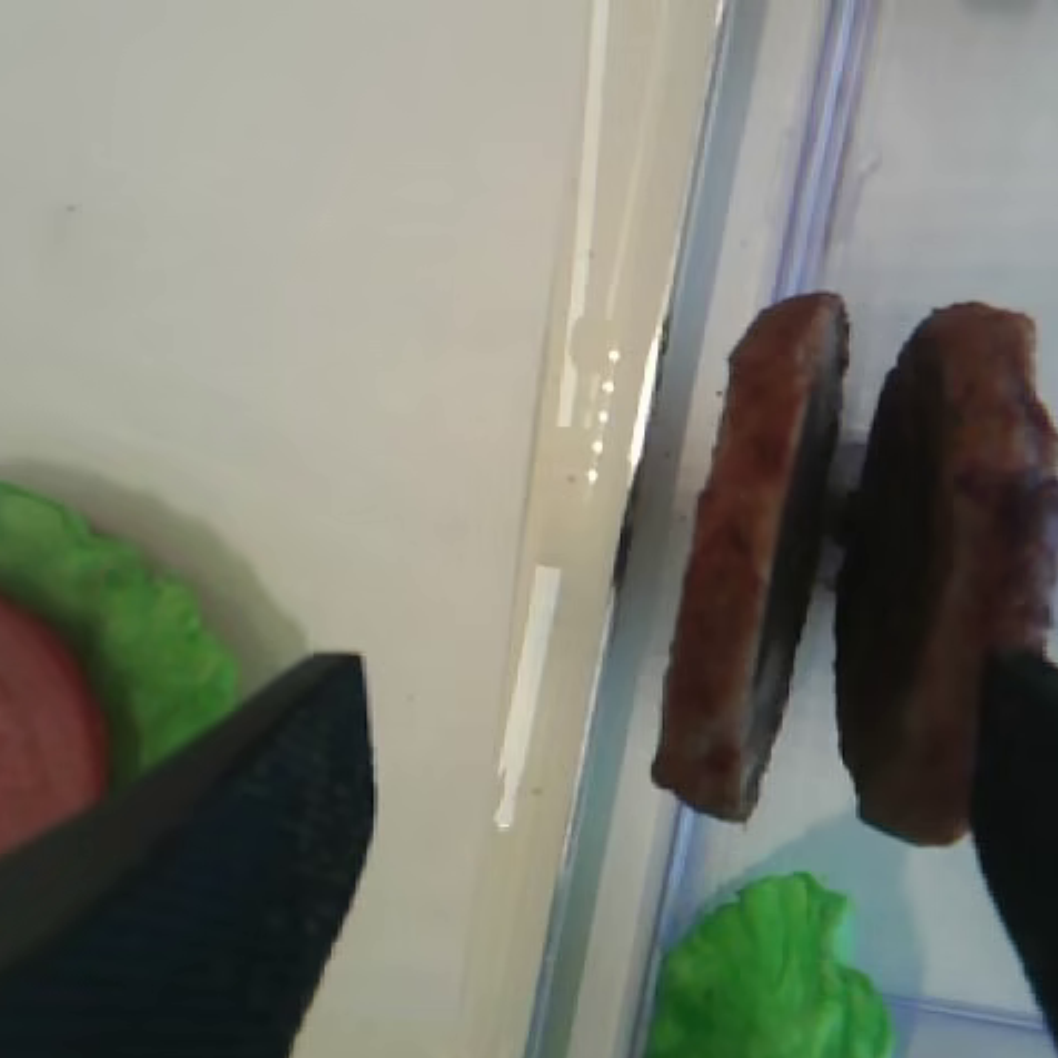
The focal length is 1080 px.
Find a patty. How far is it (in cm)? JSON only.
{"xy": [947, 576], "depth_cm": 15.0}
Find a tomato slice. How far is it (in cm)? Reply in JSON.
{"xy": [30, 716], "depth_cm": 21.6}
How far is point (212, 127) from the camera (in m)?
0.229
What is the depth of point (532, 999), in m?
0.256
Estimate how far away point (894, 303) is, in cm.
23.6
